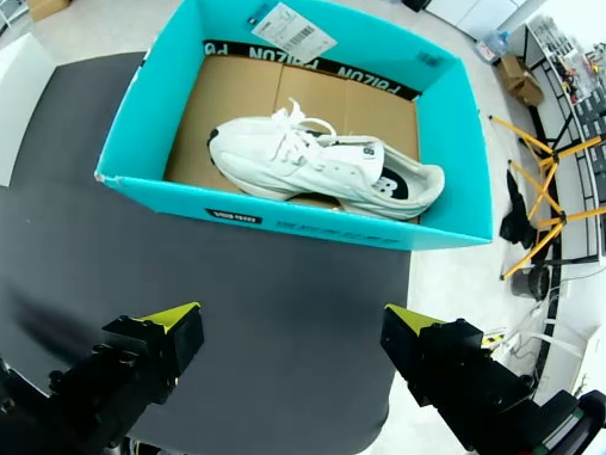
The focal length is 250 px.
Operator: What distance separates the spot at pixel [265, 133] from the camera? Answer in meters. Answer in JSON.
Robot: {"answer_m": 0.276}
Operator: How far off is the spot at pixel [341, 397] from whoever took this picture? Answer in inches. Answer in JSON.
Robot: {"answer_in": 12.9}
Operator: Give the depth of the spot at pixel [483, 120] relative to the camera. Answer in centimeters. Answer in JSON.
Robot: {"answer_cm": 151.8}
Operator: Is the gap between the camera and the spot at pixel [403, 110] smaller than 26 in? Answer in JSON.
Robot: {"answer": true}
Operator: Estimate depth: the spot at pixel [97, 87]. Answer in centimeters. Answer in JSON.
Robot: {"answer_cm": 30.1}
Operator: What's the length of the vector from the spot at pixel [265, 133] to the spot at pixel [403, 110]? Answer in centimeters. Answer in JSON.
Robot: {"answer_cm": 27.8}
